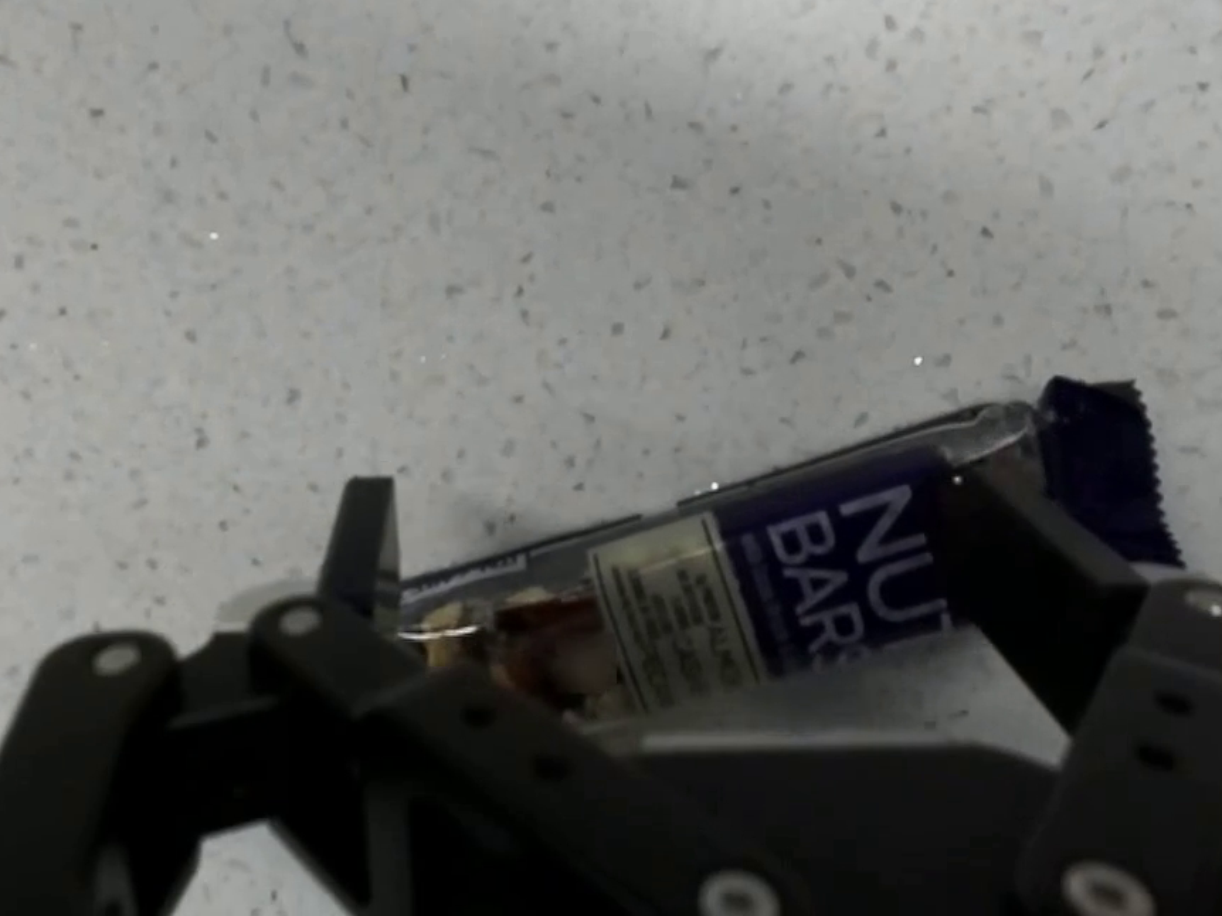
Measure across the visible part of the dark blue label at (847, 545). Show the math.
Physical size ≈ 3.1 cm
Endpoints: (825, 472), (879, 647)
Size in the image = √((879 - 825)² + (647 - 472)²) = 183 px
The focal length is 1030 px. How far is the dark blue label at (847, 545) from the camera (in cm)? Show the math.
Depth = focal length · physical size / size in the image = 1030 · 3.1 / 183 = 17.4 cm
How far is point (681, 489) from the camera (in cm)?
19.4
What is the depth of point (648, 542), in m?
0.183
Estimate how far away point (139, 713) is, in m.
0.099
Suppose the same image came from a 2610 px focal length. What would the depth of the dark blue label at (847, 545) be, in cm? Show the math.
Depth = focal length · physical size / size in the image = 2610 · 3.1 / 183 = 44.2 cm
